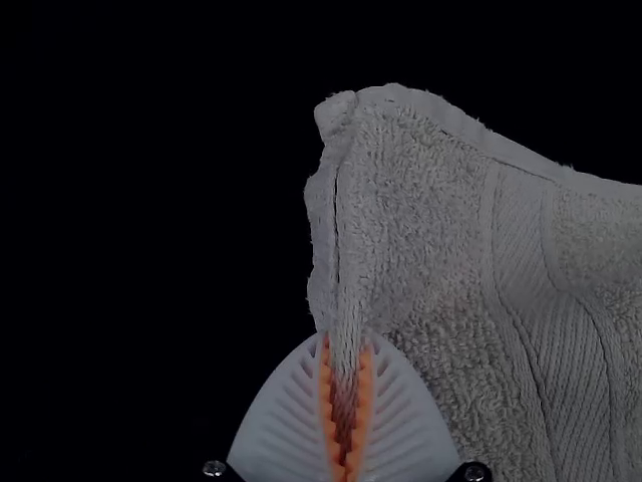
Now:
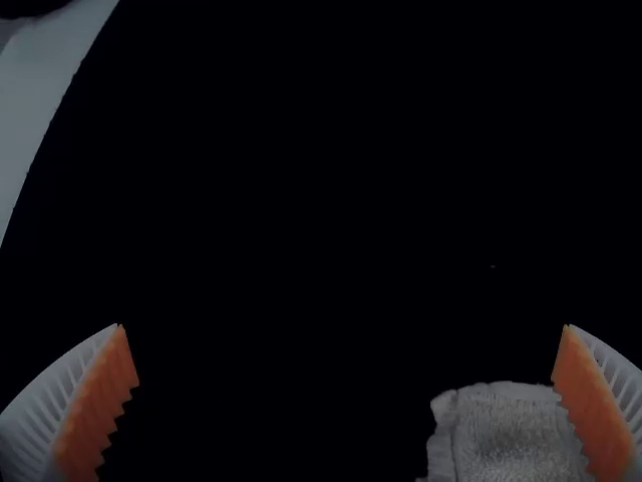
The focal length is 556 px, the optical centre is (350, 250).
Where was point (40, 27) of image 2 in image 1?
out of view
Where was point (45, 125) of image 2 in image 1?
out of view
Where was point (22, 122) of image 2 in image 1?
out of view
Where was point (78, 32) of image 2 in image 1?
out of view
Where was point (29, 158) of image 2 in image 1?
out of view
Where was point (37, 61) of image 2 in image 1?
out of view
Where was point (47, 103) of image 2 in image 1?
out of view
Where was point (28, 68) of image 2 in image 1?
out of view
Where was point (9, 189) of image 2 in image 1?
out of view
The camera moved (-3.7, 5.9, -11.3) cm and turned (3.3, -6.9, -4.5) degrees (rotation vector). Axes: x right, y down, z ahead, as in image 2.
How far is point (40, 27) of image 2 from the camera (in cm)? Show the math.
Match in image 1: out of view, so can't triangulate
Estimated depth ≈ 54.7 cm
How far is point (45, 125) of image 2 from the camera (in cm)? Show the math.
Match in image 1: out of view, so can't triangulate
Estimated depth ≈ 41.2 cm
